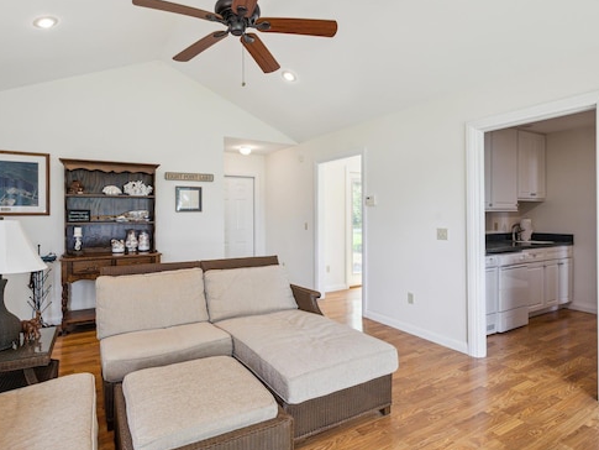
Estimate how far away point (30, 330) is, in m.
2.05
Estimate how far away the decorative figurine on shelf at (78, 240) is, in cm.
419.9
